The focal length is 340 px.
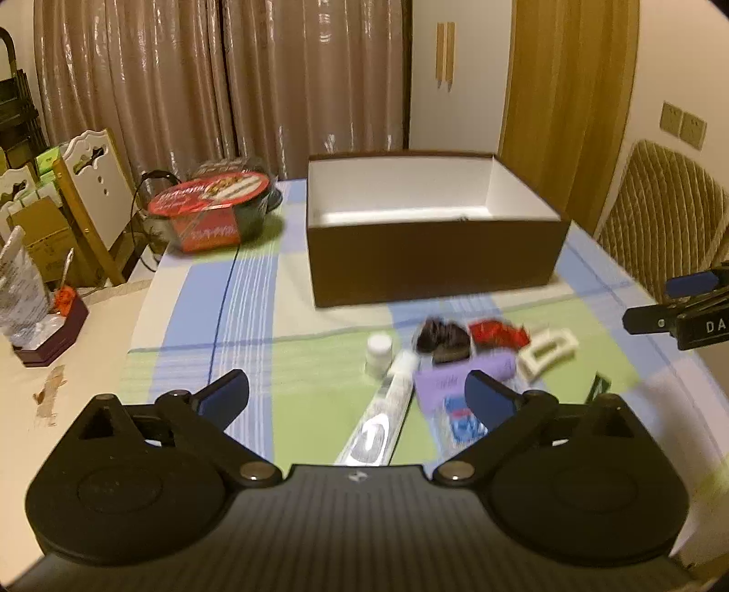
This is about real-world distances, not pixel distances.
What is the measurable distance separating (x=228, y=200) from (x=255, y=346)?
228 mm

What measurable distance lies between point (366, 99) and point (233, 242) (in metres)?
1.20

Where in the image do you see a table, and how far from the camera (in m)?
[192, 292], 0.448 m

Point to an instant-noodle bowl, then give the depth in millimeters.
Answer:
(214, 210), 458 millimeters

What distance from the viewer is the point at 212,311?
0.42 metres

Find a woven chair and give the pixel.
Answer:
[661,214]

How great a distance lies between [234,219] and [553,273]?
0.50m

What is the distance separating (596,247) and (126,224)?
1442mm

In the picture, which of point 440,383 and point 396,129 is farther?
point 396,129

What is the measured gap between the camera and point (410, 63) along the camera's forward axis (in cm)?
126.0

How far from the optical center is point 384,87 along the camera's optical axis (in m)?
1.34

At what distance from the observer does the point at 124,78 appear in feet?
3.38

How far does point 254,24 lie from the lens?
1.09 meters

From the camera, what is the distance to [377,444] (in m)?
0.27

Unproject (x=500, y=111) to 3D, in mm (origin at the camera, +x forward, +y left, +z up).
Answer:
(738, -370, 466)

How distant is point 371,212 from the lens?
0.60 metres

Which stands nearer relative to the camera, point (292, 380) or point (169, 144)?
point (292, 380)

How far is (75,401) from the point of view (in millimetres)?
562

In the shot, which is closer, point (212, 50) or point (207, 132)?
point (212, 50)

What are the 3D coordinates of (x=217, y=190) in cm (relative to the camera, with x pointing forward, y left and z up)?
(49.2, 22.3, 16.0)
